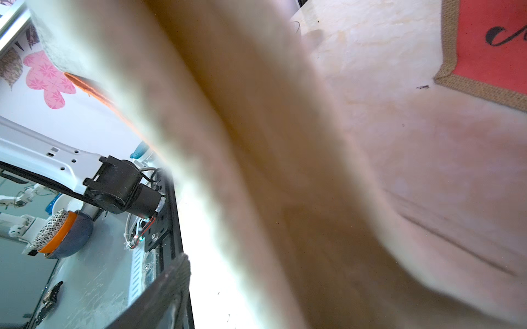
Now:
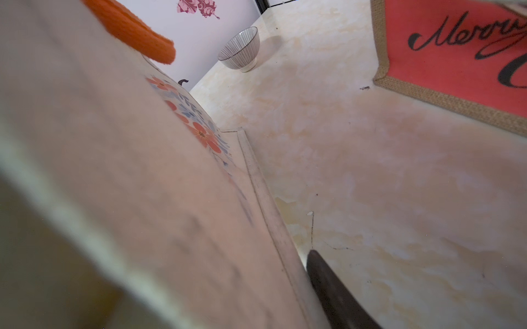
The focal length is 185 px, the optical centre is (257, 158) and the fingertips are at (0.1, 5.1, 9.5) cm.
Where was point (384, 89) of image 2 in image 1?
[447, 89]
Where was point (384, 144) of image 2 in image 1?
[447, 150]
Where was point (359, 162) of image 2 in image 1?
[414, 168]
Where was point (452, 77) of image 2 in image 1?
out of view
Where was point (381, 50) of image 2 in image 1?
[448, 45]
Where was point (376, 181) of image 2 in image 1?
[435, 189]
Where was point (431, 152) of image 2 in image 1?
[508, 162]
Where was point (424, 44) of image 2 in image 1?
[507, 38]
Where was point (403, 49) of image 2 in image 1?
[478, 45]
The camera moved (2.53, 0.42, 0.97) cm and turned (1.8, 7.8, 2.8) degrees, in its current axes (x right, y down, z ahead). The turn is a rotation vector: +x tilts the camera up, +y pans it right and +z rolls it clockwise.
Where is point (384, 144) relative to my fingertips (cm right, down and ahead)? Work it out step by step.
In image 1: (447, 150)
Lens distortion: small
With the camera's turn undone = (447, 150) rotated by (-1.8, -7.8, -2.8) degrees = (401, 149)
Disparity in x = 401 - 384 = 17 px
Pixels from centre = 401 - 257 = 144 px
Depth = (focal length * move right - pixels from centre * move ahead) / disparity = (185 * 2.53 - 144 * 0.97) / 17 = (468.05 - 139.68) / 17 = 328.37 / 17 = 19.3 cm
Right of the camera = (x - centre x) * depth / focal length = (384 - 257) * 19.3 / 185 = 13.2 cm
Down from the camera = (y - centre y) * depth / focal length = (144 - 158) * 19.3 / 185 = -1.5 cm
Offset = (right, down, depth) - fingertips = (13.2, -1.5, 19.3) - (0.1, 5.1, 9.5) = (13.1, -6.6, 9.8) cm
Between the fingers? no
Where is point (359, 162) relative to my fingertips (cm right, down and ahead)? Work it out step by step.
In image 1: (414, 168)
Lens distortion: small
With the camera's turn undone = (414, 168) rotated by (-1.8, -7.8, -2.8) degrees = (376, 166)
Disparity in x = 376 - 359 = 17 px
Pixels from centre = 376 - 257 = 119 px
Depth = (focal length * move right - pixels from centre * move ahead) / disparity = (185 * 2.53 - 119 * 0.97) / 17 = (468.05 - 115.43) / 17 = 352.62 / 17 = 20.7 cm
Right of the camera = (x - centre x) * depth / focal length = (359 - 257) * 20.7 / 185 = 11.4 cm
Down from the camera = (y - centre y) * depth / focal length = (162 - 158) * 20.7 / 185 = 0.4 cm
Offset = (right, down, depth) - fingertips = (11.4, 0.4, 20.7) - (0.1, 5.1, 9.5) = (11.3, -4.7, 11.2) cm
Between the fingers? no
